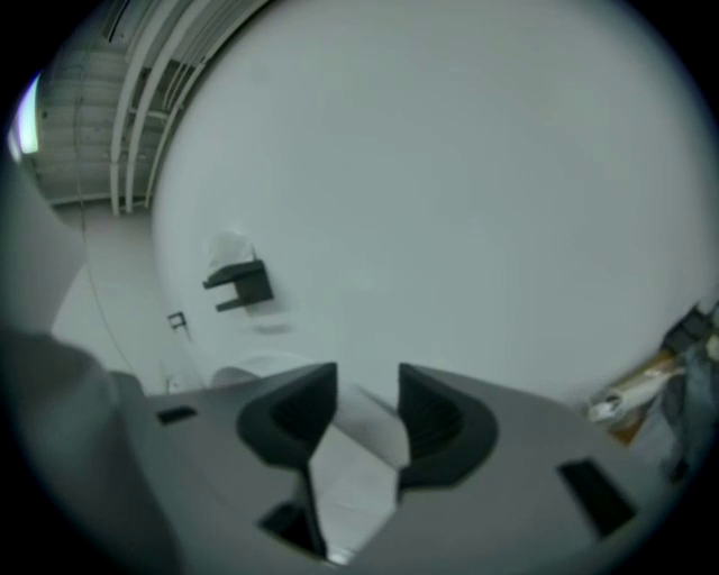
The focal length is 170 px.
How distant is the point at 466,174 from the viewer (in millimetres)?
188

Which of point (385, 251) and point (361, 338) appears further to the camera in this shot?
point (361, 338)

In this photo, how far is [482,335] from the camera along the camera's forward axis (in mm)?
228

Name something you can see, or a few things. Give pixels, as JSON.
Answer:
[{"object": "lid", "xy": [354, 462]}]

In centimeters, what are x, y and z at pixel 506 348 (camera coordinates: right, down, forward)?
(23.5, 11.0, 21.7)

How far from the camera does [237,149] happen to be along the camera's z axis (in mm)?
329

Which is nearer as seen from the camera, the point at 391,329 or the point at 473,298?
the point at 473,298

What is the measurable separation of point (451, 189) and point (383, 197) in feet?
0.321

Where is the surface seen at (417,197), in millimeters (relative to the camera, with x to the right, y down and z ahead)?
(78, -122, 221)

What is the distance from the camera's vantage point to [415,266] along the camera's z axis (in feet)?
0.804

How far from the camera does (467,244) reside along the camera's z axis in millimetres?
210

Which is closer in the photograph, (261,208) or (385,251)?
(385,251)

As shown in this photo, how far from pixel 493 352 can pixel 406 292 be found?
182 millimetres

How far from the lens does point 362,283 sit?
0.928 ft

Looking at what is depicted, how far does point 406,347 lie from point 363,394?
0.174 m

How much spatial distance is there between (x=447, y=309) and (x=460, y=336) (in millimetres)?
52

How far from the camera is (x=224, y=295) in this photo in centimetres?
48.0

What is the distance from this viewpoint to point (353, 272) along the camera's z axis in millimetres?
284
